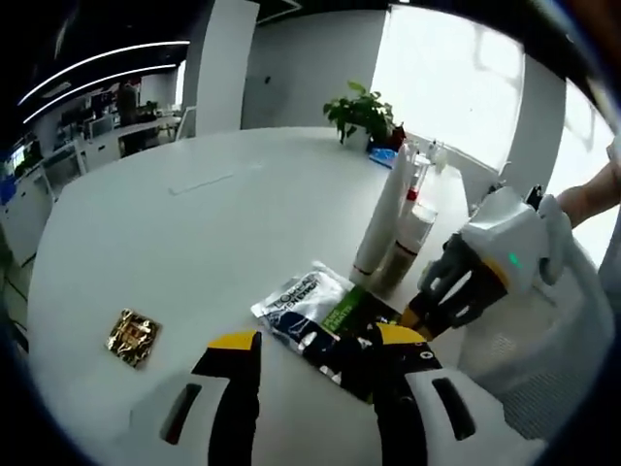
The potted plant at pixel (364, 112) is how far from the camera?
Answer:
It's about 833 mm away.
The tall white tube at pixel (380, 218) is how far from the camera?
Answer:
It's about 193 mm away.
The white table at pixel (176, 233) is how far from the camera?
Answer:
It's about 279 mm away.
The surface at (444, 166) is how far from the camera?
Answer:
It's about 1244 mm away.
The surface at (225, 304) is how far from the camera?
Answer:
It's about 205 mm away.
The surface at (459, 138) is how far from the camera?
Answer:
It's about 1689 mm away.
